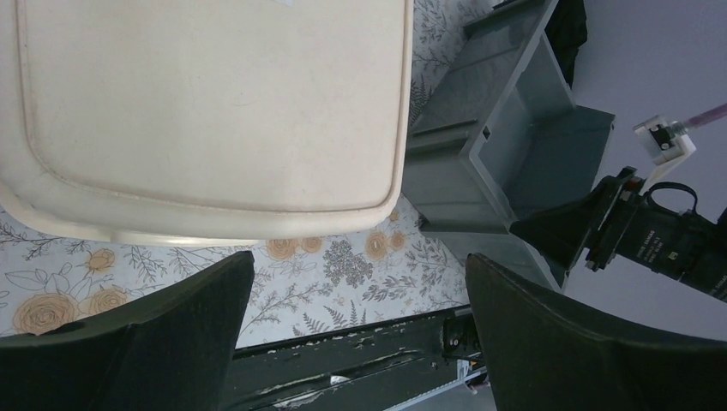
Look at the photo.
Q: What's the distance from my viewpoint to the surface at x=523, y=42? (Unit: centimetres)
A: The camera is 51.5 cm from the surface at x=523, y=42.
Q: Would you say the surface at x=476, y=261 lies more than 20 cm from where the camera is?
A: no
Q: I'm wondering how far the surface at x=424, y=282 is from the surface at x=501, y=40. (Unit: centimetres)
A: That's roughly 39.7 cm.
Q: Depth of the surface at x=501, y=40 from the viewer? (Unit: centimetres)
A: The camera is 57.0 cm from the surface at x=501, y=40.
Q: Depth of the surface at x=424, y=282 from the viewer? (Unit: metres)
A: Somewhere near 0.588 m.
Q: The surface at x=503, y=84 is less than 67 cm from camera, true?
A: yes
